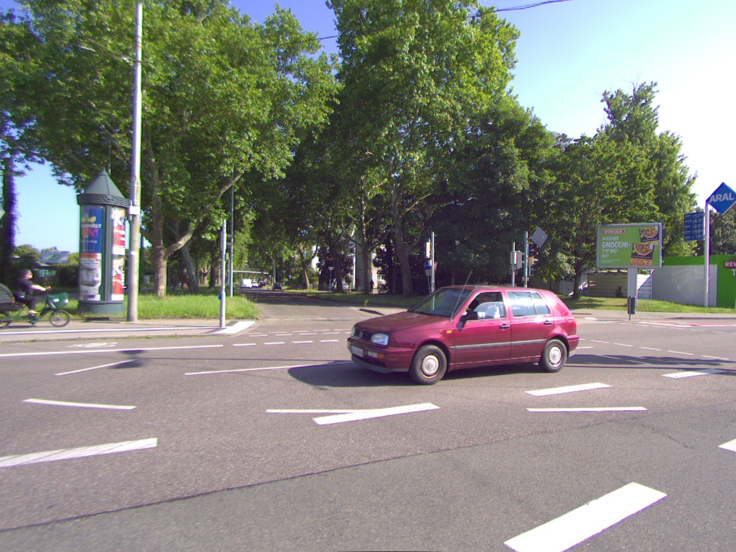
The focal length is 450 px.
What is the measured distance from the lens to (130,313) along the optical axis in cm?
1652

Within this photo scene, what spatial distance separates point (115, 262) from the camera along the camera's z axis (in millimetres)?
17879

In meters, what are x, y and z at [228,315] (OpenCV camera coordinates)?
(-5.55, 1.52, 18.45)

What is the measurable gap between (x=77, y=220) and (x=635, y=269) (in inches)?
1404

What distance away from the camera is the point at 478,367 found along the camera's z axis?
6.88 meters

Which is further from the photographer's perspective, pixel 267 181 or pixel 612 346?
pixel 267 181

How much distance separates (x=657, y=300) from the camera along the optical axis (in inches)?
1134

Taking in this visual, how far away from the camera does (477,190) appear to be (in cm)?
3163

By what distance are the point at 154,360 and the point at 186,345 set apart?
5.88 feet

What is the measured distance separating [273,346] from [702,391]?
760 centimetres

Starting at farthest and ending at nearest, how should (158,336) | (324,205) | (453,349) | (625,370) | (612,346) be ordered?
(324,205)
(158,336)
(612,346)
(625,370)
(453,349)

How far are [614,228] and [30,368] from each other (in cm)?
3181

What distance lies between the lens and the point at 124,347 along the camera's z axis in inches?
375

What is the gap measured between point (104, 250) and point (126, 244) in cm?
163

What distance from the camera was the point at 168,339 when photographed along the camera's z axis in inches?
432

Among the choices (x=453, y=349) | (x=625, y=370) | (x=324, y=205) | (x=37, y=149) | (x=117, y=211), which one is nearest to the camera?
(x=453, y=349)

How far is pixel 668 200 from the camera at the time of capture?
4602cm

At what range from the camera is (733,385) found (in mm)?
6233

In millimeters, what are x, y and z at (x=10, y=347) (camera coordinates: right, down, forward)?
(-7202, 1387, 9541)

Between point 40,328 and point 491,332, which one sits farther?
point 40,328

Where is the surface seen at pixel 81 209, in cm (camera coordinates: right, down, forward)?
(-1057, -234, 1734)

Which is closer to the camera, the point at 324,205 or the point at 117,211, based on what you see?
the point at 117,211

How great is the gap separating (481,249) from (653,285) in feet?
55.3
